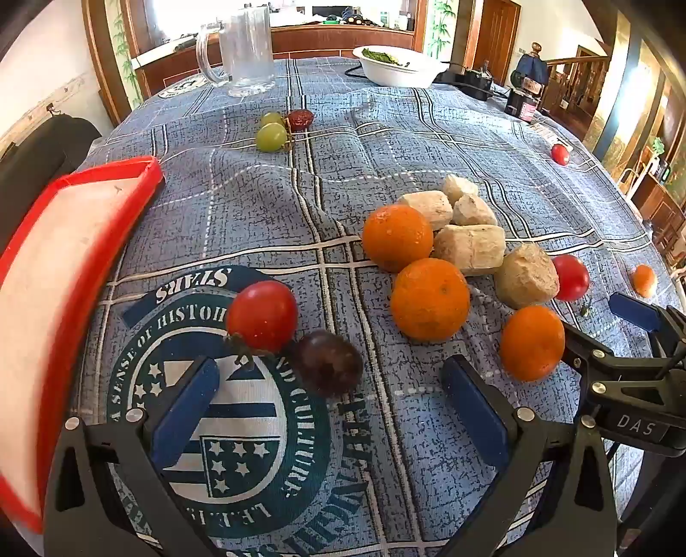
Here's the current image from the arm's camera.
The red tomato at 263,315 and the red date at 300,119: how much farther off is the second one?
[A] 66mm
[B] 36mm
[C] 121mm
[C]
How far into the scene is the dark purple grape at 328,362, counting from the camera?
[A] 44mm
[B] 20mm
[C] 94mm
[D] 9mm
[C]
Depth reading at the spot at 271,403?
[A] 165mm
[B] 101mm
[B]
